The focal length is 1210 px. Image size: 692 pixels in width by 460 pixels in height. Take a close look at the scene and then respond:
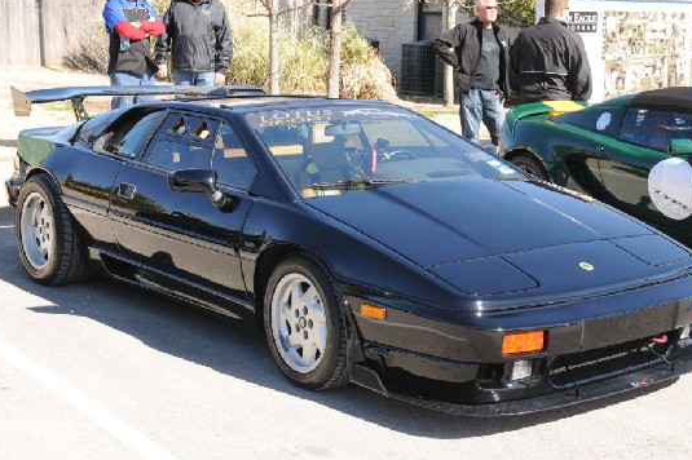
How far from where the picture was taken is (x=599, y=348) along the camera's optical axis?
4916 millimetres

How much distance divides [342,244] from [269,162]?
34.0 inches

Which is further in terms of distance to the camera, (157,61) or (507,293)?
(157,61)

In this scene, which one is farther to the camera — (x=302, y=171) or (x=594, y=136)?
(x=594, y=136)

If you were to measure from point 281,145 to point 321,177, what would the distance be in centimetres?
31

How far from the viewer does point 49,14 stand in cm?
2751

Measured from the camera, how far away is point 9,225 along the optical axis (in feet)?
32.2

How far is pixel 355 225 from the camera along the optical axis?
537cm

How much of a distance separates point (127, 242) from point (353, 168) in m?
1.50

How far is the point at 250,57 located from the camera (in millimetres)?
18577

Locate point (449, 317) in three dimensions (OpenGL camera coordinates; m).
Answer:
(0.41, -0.35, -4.78)

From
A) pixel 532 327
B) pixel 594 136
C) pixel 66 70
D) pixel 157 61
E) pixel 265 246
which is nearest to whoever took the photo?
pixel 532 327

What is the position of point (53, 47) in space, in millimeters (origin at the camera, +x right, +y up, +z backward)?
(-6701, 4195, -27731)

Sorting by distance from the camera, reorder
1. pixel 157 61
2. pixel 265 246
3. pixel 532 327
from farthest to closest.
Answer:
pixel 157 61 > pixel 265 246 > pixel 532 327

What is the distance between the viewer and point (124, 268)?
6912 mm

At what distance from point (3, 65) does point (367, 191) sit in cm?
2338

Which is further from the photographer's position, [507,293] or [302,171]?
[302,171]

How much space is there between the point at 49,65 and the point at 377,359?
23.8 m

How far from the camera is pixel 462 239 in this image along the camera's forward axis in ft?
17.2

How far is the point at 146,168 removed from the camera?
21.9 feet

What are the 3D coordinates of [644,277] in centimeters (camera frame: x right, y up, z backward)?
(128, -20, -517)

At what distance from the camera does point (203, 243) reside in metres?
6.07

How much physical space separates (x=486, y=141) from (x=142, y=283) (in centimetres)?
890
